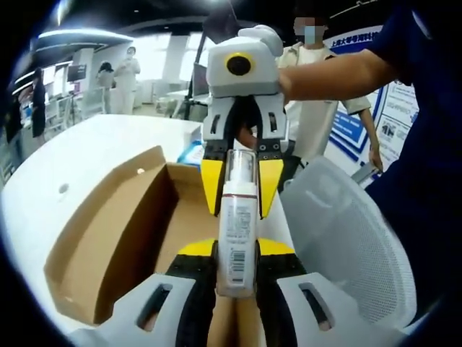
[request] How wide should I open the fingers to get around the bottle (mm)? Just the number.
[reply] 26
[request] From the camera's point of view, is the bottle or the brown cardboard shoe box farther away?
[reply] brown cardboard shoe box
